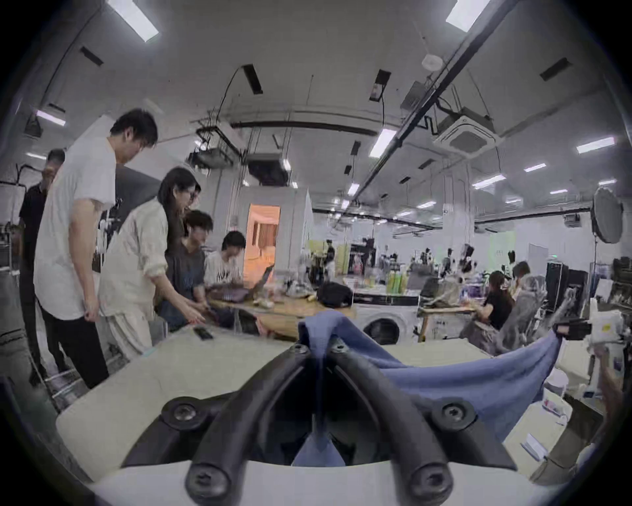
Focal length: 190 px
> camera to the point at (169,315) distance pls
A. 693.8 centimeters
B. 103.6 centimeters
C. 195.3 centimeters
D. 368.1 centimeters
B. 103.6 centimeters
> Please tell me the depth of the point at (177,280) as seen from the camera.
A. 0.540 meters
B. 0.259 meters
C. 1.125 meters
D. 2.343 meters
C. 1.125 meters
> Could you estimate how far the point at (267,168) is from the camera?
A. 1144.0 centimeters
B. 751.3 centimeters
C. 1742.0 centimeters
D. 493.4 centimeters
D. 493.4 centimeters
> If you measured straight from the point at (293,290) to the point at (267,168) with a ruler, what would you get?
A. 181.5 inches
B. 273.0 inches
A. 181.5 inches
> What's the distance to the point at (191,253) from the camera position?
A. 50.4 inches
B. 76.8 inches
A. 50.4 inches
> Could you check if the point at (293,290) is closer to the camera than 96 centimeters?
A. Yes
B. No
B. No
